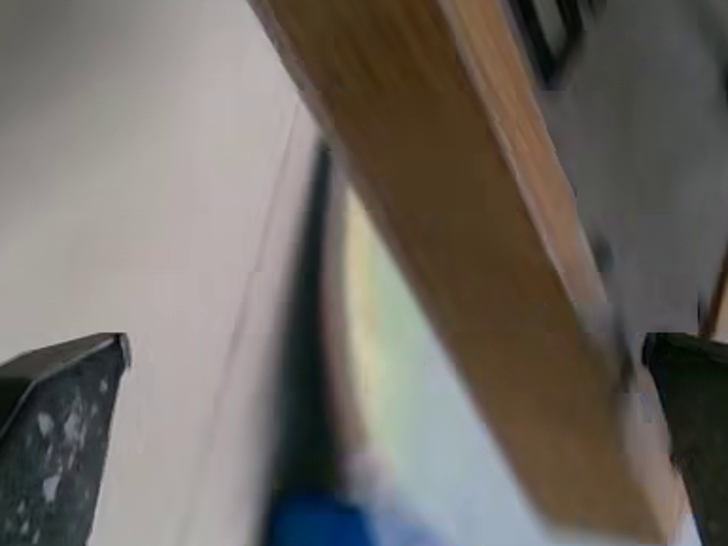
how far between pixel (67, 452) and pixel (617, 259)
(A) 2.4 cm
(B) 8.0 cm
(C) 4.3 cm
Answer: B
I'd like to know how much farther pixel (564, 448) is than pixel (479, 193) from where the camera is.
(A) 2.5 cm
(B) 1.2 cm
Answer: A
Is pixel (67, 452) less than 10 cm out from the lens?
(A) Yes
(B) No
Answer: A
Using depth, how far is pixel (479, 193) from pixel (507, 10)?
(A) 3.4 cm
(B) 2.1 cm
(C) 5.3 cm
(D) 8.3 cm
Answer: B
